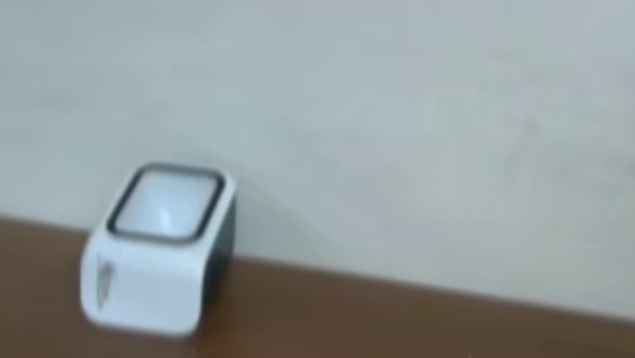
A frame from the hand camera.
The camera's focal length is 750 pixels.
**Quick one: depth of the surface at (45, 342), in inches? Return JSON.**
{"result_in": 21.1}

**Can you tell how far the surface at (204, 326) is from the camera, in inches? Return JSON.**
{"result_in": 22.3}

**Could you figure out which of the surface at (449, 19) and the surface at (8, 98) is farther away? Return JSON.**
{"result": "surface at (8, 98)"}

